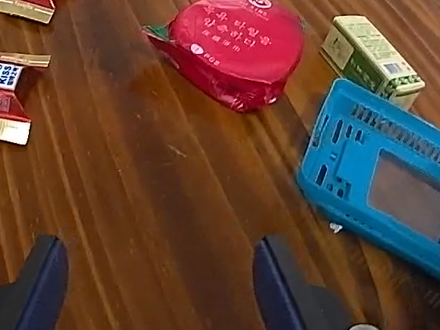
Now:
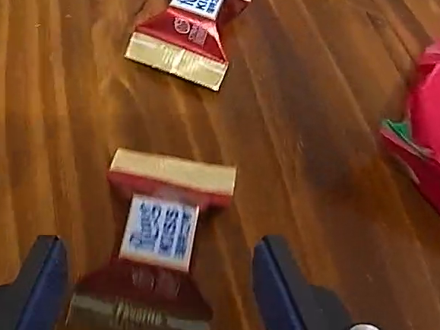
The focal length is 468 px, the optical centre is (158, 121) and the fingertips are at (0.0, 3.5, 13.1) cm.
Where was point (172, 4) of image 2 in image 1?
out of view
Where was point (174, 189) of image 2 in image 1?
[11, 62]
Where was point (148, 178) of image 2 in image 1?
out of view
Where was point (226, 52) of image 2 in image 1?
[55, 4]
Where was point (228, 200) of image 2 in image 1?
[42, 69]
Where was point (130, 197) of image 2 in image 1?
out of view
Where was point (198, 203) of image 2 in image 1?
[22, 65]
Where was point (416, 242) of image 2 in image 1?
[181, 109]
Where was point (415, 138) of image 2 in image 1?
[169, 37]
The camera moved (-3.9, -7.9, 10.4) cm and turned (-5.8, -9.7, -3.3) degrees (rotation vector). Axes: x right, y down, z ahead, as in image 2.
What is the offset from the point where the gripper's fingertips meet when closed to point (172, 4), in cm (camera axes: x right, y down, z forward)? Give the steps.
In image 1: out of view, so can't triangulate
Depth by eye ≈ 17.9 cm
Right of the camera = (x - centre x) × depth / focal length = (172 - 158) × 17.9 / 468 = 0.5 cm
Down from the camera = (y - centre y) × depth / focal length = (4 - 121) × 17.9 / 468 = -4.5 cm
From the fingertips = (right, down, depth) - fingertips = (0.5, -4.5, 17.9) - (0.0, 3.5, 13.1) = (0.5, -8.0, 4.8) cm
Would closing now pinch that exact spot? no
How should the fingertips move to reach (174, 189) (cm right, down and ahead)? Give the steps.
In image 1: (11, 62)
Lens distortion: small
With the camera's turn undone = (11, 62) rotated by (5.8, 9.7, 3.3) degrees = (97, 10)
Parallax in y = 10 - 189 = -179 px
Pixels from centre = 10 - 121 = -111 px
Depth = (focal length × move down - pixels from centre × move ahead) / parallax = (468 × (-7.9) - (-111) × 10.4) / (-179) = (-3697.2 - (-1154.4)) / (-179) = -2542.8 / (-179) = 14.2 cm
Right of the camera = (x - centre x) × depth / focal length = (174 - 158) × 14.2 / 468 = 0.5 cm
Down from the camera = (y - centre y) × depth / focal length = (189 - 121) × 14.2 / 468 = 2.1 cm
From the fingertips = (right, down, depth) - fingertips = (0.5, 2.1, 14.2) - (0.0, 3.5, 13.1) = (0.5, -1.4, 1.1) cm
Would closing now pinch that exact spot? maybe
